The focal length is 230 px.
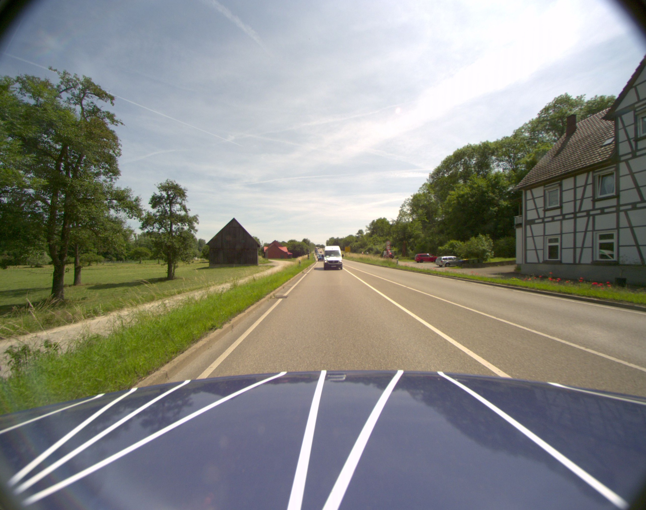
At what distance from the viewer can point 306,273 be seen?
814 inches

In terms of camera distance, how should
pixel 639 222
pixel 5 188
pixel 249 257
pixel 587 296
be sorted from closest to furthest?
pixel 5 188
pixel 587 296
pixel 639 222
pixel 249 257

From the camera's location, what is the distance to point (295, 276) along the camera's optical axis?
16284mm

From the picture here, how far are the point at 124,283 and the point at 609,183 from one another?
43.4m

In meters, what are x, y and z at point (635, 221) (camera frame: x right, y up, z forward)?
(19.01, 2.18, 13.84)

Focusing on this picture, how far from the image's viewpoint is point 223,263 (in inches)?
1953

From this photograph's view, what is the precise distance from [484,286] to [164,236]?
2832 cm

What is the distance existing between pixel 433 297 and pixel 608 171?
57.3 feet

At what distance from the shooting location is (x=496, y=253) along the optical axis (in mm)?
36344

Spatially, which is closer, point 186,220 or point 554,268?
point 554,268

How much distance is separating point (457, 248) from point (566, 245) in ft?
67.1

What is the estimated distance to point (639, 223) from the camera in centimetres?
1371

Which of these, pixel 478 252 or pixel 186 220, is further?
pixel 478 252

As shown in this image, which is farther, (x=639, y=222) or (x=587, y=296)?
(x=639, y=222)

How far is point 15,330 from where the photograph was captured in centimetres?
714

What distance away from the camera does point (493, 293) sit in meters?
9.51

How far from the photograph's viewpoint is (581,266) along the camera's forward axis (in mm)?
16522

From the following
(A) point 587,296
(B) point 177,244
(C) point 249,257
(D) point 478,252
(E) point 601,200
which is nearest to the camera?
(A) point 587,296

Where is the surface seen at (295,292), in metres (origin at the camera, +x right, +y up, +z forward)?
(-1.30, -1.59, 10.22)

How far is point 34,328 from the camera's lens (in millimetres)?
7532

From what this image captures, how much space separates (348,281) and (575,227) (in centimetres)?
1778

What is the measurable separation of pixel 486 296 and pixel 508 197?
45495 mm

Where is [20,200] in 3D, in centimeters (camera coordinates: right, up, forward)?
(-1662, 314, 1240)
